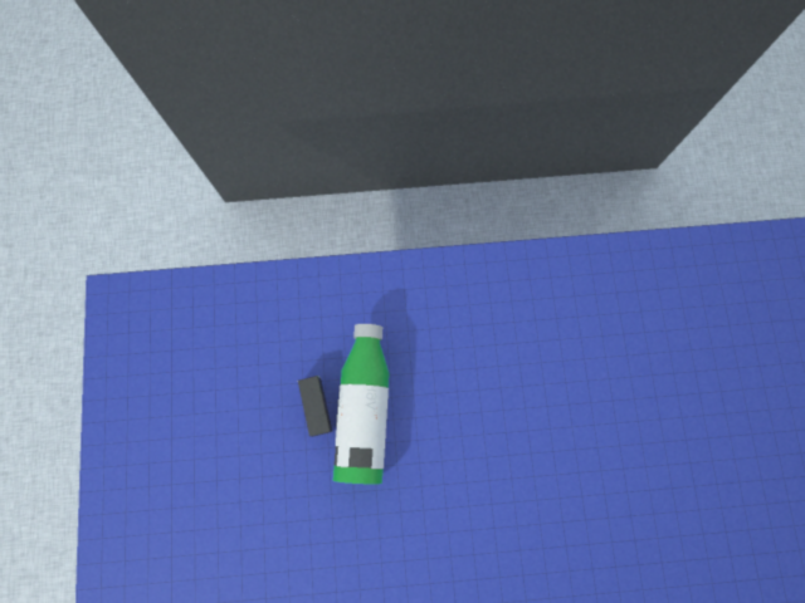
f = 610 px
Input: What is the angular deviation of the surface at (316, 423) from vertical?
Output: Approximately 90°
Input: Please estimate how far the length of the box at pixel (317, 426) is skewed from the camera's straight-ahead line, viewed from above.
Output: Approximately 14°
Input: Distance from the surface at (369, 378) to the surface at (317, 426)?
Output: Approximately 7 centimetres
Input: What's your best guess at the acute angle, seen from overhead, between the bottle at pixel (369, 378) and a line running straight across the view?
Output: Approximately 87°
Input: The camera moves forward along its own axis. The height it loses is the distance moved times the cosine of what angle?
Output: Approximately 13°
